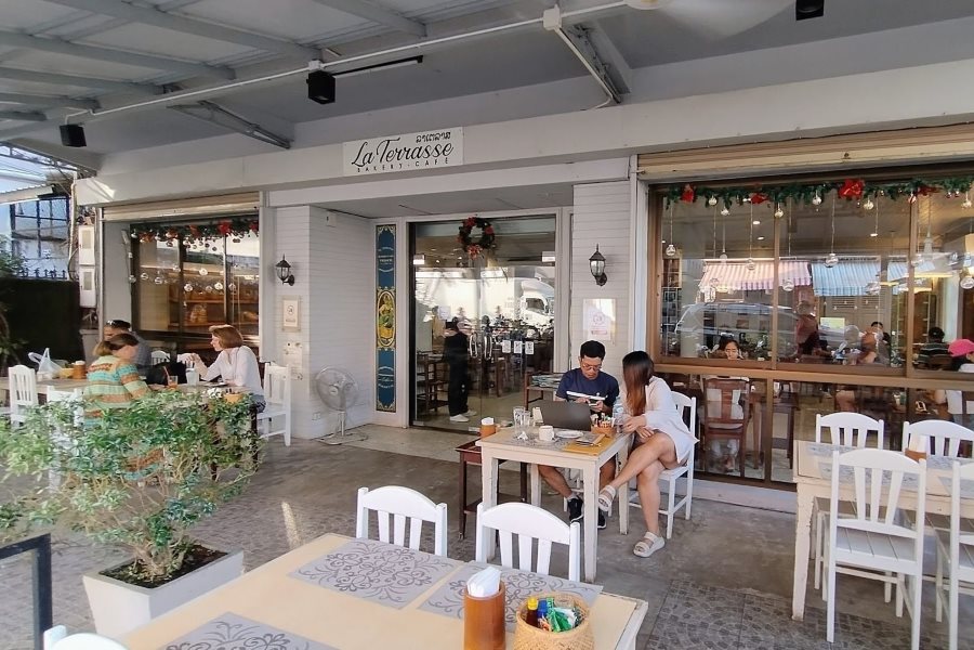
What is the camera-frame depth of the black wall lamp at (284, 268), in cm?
679.9
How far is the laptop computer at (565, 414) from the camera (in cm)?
397.1
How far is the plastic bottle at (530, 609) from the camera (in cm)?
143.0
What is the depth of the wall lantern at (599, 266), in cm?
513.3
